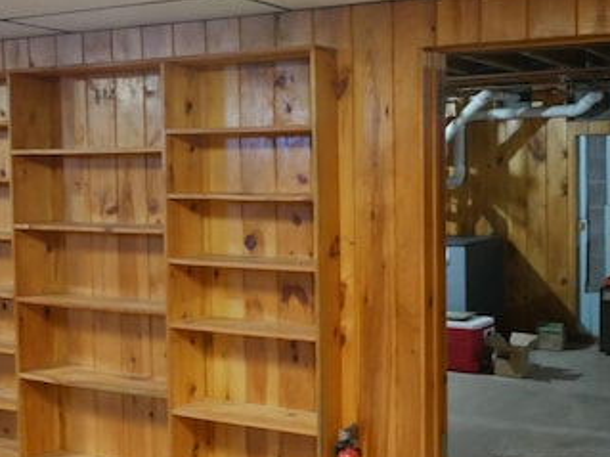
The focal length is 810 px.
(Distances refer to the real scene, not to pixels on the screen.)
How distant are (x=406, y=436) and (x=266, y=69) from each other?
1666mm

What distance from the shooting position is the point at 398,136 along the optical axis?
10.4ft

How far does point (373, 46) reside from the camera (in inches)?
126

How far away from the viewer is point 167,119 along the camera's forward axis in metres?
3.57

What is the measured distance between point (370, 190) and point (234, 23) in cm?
95

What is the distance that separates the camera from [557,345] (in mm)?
6944

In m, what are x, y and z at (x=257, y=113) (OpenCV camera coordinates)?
(-0.20, -0.51, 3.63)

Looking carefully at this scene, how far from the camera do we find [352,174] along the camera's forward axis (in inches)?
130

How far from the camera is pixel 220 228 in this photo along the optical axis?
3769 mm

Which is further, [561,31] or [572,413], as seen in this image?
[572,413]

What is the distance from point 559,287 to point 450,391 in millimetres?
2191

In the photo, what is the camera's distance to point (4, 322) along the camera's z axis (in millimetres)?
4621

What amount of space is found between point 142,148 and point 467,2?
65.4 inches

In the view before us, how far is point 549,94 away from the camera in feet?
24.0

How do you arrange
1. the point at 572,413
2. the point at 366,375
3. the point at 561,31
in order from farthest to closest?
the point at 572,413, the point at 366,375, the point at 561,31

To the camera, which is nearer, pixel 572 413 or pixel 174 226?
pixel 174 226

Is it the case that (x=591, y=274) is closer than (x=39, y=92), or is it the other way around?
(x=39, y=92)

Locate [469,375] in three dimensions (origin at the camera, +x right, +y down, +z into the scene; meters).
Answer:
(1.27, 1.14, 6.19)

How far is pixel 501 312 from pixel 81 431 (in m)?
4.41

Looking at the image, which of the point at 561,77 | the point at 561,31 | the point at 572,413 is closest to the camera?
the point at 561,31

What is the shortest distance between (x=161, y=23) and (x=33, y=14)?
0.52 m

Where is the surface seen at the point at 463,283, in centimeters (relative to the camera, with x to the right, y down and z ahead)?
(136, 48, 686)

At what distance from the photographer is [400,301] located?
3207 millimetres
